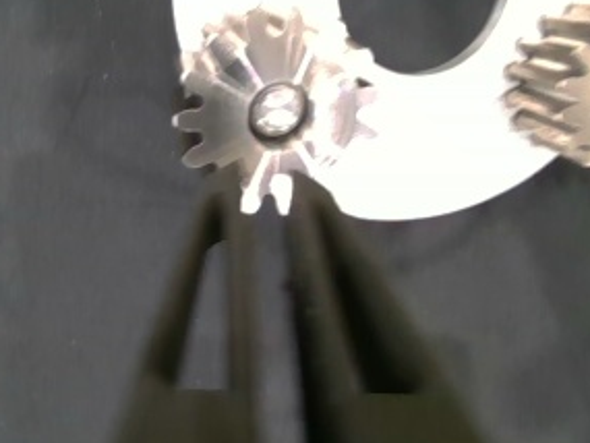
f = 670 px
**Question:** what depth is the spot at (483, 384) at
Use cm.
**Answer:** Roughly 25.7cm from the viewpoint.

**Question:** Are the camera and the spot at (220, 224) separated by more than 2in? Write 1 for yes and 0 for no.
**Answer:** 1

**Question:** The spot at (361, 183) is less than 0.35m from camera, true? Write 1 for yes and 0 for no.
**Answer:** 1

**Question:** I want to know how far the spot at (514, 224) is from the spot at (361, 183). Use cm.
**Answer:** That's roughly 6.0cm.

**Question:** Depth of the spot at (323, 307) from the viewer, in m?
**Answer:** It's about 0.096m away.

